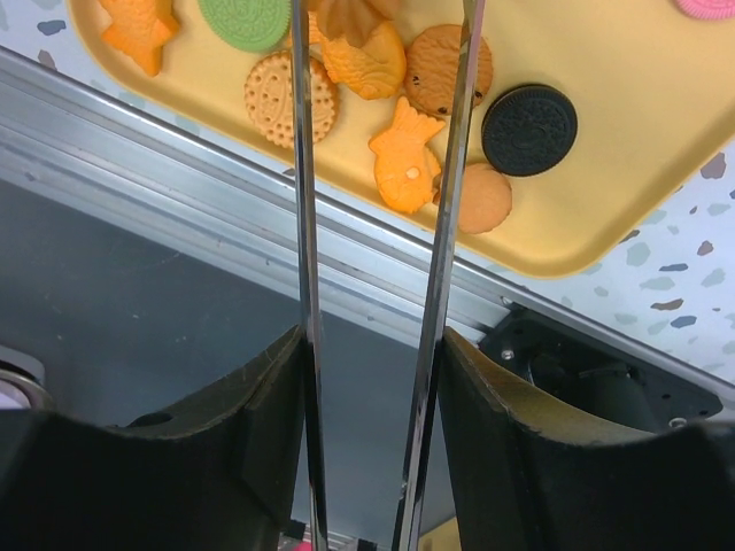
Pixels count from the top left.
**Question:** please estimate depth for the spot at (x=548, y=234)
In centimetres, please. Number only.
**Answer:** 27.3

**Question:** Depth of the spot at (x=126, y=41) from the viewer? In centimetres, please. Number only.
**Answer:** 21.5

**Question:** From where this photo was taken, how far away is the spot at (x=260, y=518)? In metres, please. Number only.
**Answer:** 0.085

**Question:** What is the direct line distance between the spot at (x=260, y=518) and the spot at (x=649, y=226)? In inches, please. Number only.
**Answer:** 10.6

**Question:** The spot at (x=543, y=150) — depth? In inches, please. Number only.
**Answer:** 8.9

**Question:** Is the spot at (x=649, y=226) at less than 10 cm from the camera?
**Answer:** no

